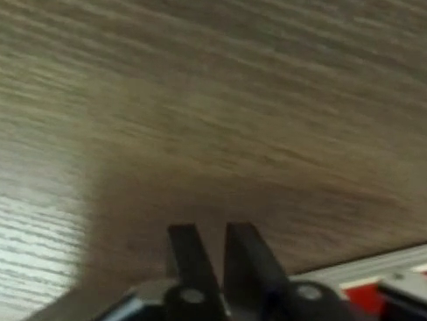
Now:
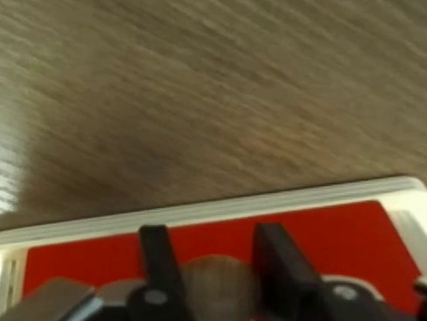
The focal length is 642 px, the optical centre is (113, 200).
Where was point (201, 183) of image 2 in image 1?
hidden
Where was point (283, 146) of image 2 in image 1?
[314, 223]
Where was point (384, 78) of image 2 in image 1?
[407, 142]
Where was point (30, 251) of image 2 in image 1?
out of view
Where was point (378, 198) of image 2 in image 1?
out of view
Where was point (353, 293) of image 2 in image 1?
on the gripper
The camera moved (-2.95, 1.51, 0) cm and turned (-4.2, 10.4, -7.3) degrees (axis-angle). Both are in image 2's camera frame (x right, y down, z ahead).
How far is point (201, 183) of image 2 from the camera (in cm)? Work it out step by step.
In image 1: hidden, so can't triangulate
Depth ~ 21.6 cm
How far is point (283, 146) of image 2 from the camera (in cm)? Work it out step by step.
In image 1: (314, 223)
Lens distortion: small
With the camera's turn undone = (314, 223) rotated by (4.2, -10.4, 7.3) degrees = (190, 193)
Disparity in x = 190 - 283 = -93 px
Pixels from centre = 190 - 113 = 77 px
Depth = (focal length * move right - pixels from centre * move ahead) / disparity = (642 * (-2.95) - 77 * 0) / (-93) = (-1893.9 - 0) / (-93) = -1893.9 / (-93) = 20.4 cm
